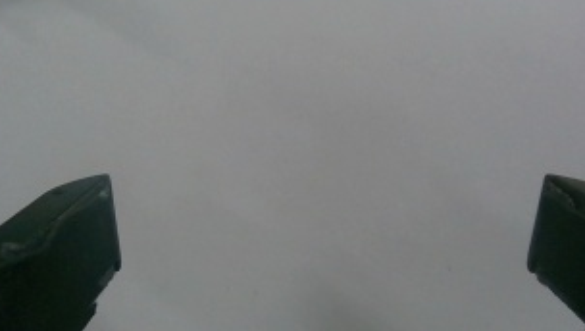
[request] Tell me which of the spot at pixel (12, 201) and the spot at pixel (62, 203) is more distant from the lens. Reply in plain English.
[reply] The spot at pixel (12, 201) sits farther back.
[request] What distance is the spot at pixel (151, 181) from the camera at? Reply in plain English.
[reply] 18.6 cm or so.
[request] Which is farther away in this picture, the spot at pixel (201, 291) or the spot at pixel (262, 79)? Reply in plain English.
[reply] The spot at pixel (262, 79) is the more distant one.
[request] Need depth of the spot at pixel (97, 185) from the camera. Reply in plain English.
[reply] It's roughly 8.0 cm from the lens.
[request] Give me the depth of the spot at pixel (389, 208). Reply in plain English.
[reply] It's 17.9 cm away.
